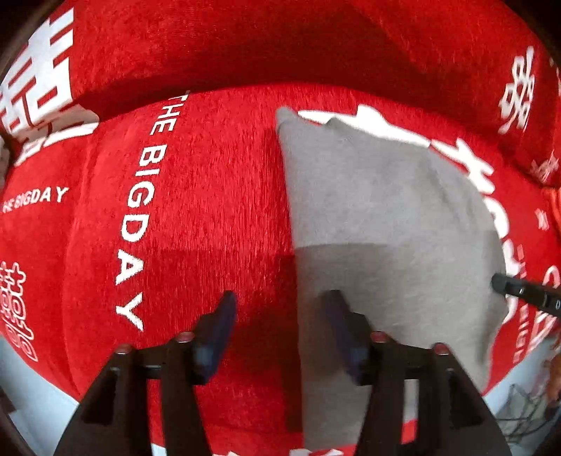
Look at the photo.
Determine whether the point at 282,346 is positioned farther from the camera than the red cover at 210,210.
Answer: no
What depth would a depth sensor at the camera report for the point at 110,134? Answer in millimeters. Answer in a sentence.
Answer: It's roughly 234 millimetres from the lens.
Along the viewing direction, how far away is the point at 177,138? Answer in millimeters. Tell me briefly.
Answer: 214 millimetres, roughly.
Which one is deeper in the image, the point at 324,249 or the point at 335,90? Answer in a sentence.
Answer: The more distant is the point at 335,90.
